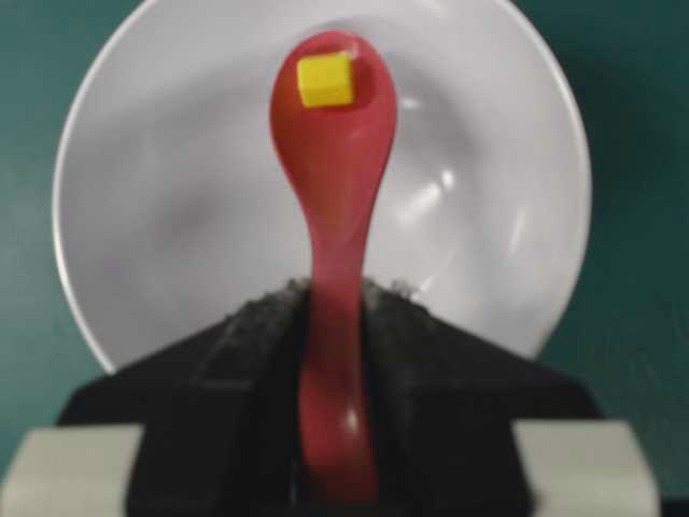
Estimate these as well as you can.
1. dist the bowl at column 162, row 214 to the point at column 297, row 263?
Straight line: 5.0 cm.
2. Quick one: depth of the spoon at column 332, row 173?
Close to 17.1 cm.
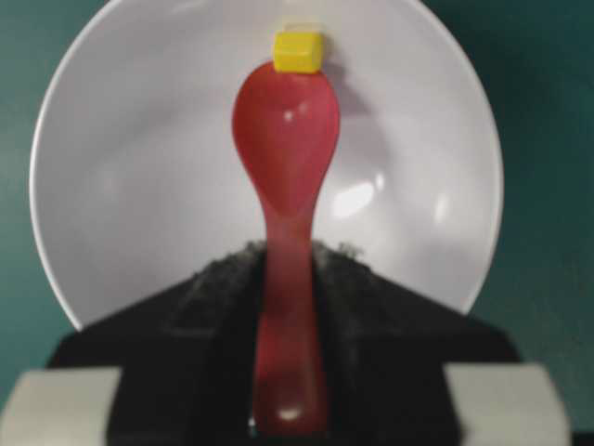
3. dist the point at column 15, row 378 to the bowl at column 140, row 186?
Straight line: 12.4 cm.
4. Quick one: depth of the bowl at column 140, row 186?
Close to 23.6 cm.
